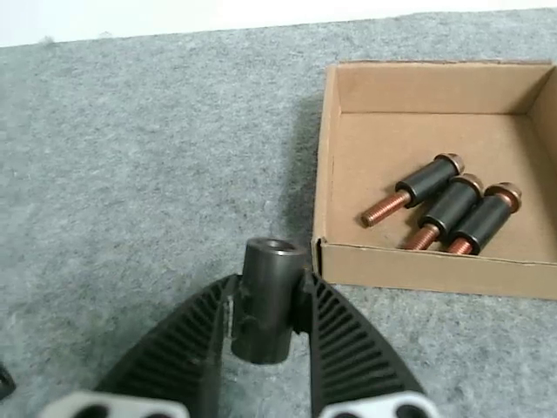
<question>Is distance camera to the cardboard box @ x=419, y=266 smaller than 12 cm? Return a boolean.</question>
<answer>false</answer>
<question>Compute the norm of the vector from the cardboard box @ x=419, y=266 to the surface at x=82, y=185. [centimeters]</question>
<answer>22.7 cm</answer>
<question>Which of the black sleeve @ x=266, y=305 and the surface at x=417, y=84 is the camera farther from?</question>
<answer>the surface at x=417, y=84</answer>
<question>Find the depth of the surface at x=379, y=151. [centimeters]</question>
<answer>27.3 cm</answer>
